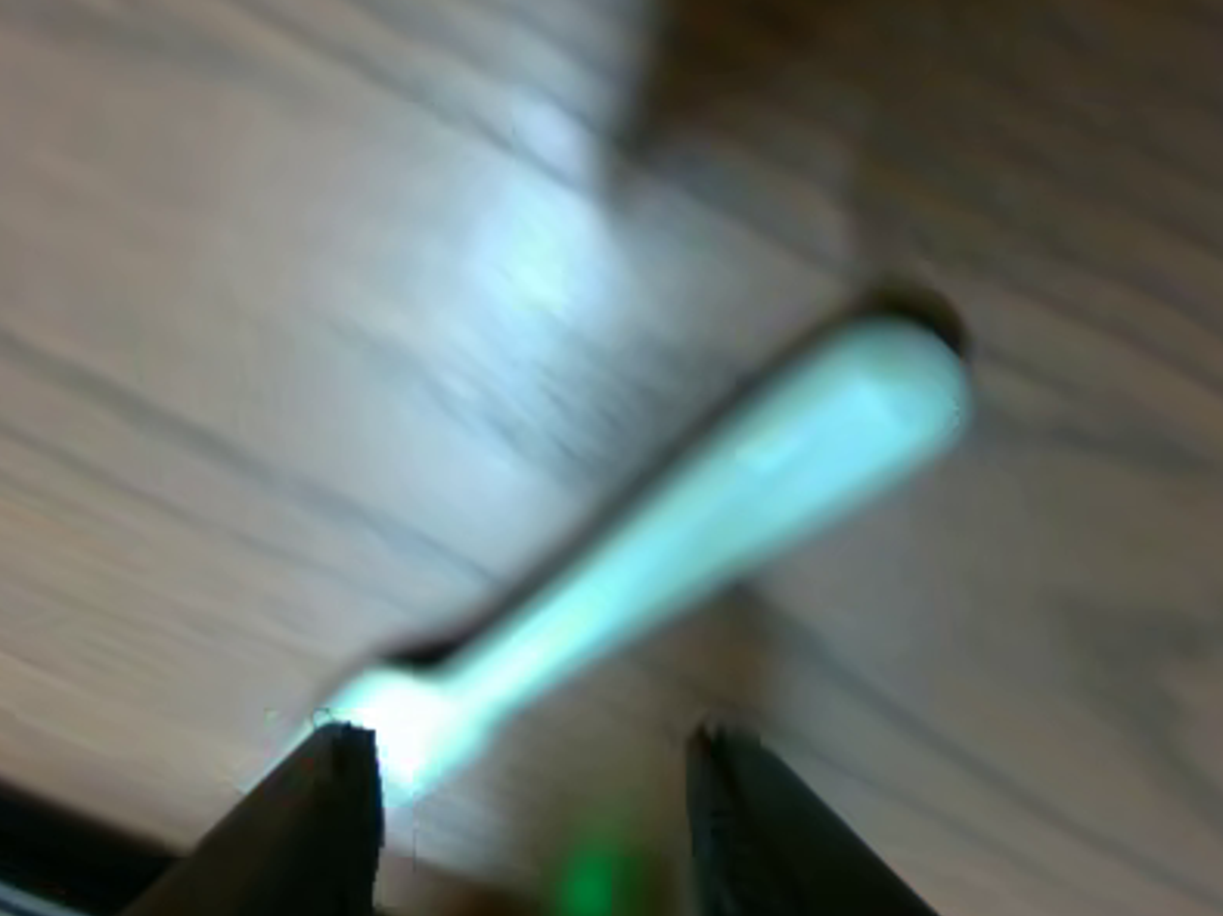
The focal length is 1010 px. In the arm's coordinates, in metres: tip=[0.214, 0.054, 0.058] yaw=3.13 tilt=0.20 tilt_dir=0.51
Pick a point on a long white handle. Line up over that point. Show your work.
Long white handle: at (861, 411)
Going straight down, the gripper lands at: (595, 398)
Offset right in the image ≈ 0.039 m
Offset up in the image ≈ 0.004 m
Image right, in the arm's axes = (cos(yaw), sin(yaw)) = (cos(3.13), sin(3.13)) = (-1.000, 0.012)
Image up, in the arm's axes = (-sin(yaw), cos(yaw)) = (-0.012, -1.000)
Move = offset right · image right + offset up · image up = 0.039 · (-1.000, 0.012) + 0.004 · (-0.012, -1.000) = (-0.039, -0.004) m
New position = tip + move = (0.214, 0.054) + (-0.039, -0.004) = (0.175, 0.050) m
Distance to move = √((-0.039)² + (-0.004)²) = 0.039 m
Lined up already (within 0.02 m)? 0.039 ≥ 0.02, so no
